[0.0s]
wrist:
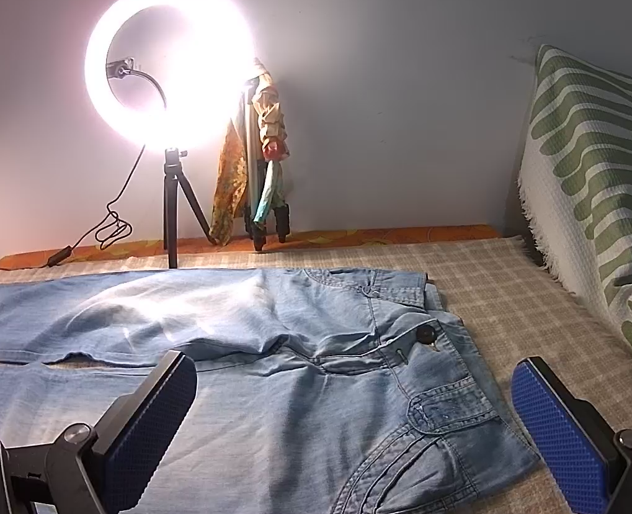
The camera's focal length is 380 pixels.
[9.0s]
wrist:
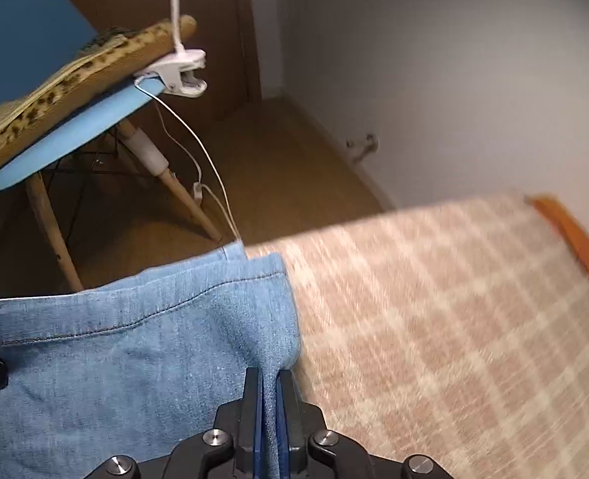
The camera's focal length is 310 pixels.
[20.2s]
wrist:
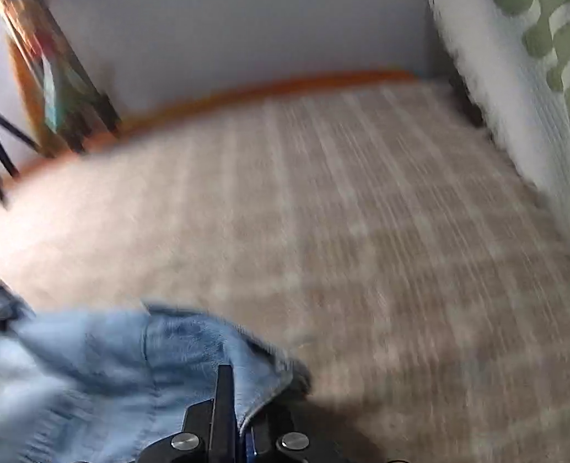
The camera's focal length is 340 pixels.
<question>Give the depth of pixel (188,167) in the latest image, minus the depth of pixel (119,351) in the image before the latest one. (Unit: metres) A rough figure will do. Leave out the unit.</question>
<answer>0.19</answer>
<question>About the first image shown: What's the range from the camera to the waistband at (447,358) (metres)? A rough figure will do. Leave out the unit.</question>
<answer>0.40</answer>
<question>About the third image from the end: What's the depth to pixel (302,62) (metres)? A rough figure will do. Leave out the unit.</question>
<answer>0.63</answer>
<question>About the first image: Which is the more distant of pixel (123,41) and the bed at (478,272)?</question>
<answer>bed at (478,272)</answer>
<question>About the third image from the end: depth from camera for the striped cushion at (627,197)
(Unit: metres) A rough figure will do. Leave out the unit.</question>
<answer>0.55</answer>
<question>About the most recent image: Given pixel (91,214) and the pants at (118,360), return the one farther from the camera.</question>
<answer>pixel (91,214)</answer>
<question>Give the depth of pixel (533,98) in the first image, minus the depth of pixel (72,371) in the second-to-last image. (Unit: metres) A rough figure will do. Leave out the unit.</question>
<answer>0.56</answer>
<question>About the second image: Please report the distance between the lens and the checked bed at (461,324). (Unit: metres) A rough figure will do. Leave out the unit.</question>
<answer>0.18</answer>
